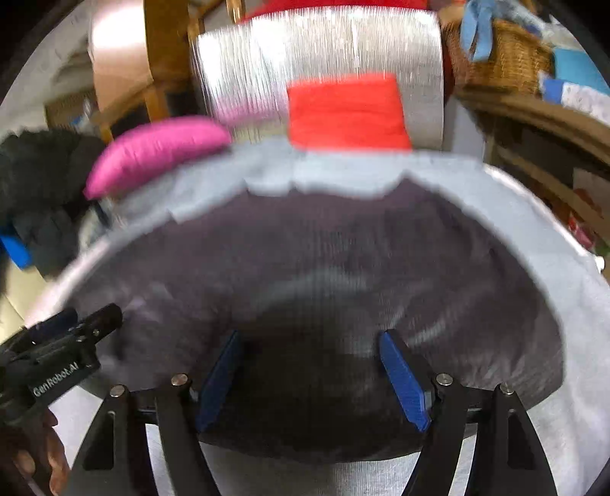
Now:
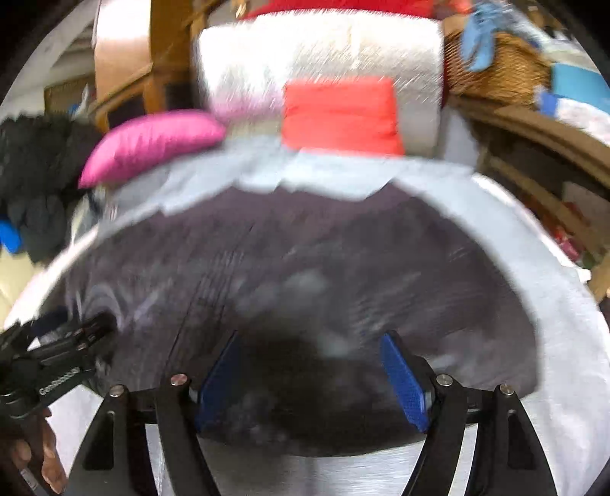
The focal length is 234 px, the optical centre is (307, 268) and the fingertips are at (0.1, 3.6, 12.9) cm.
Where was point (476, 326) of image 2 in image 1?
[497, 322]
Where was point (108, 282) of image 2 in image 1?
[118, 291]
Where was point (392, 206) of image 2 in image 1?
[408, 202]
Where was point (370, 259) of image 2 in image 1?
[385, 256]
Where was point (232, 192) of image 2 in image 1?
[244, 196]
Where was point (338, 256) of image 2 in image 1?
[351, 254]
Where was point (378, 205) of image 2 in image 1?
[394, 201]
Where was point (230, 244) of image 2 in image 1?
[241, 246]
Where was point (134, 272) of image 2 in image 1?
[144, 278]
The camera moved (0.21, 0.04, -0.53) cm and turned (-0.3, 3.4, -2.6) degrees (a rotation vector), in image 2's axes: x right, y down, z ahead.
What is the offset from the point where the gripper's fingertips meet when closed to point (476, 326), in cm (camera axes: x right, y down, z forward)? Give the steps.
Match in image 1: (497, 322)
Lens distortion: too large to triangulate
Estimated depth ≈ 14.4 cm
Right of the camera ≈ 13.2 cm
Down from the camera ≈ 4.6 cm
Offset = (right, down, depth) - fingertips = (13.2, 4.6, 14.4) - (0.1, 3.6, 12.9) = (13.1, 1.0, 1.5) cm
Is that point where the fingertips would close? no
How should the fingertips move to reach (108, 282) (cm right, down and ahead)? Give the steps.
Match in image 1: (118, 291)
Lens distortion: too large to triangulate
Estimated depth ≈ 20.0 cm
Right of the camera ≈ -23.4 cm
Down from the camera ≈ 1.7 cm
Offset = (right, down, depth) - fingertips = (-23.4, 1.7, 20.0) - (0.1, 3.6, 12.9) = (-23.5, -1.9, 7.1) cm
Is that point where the fingertips would close? no
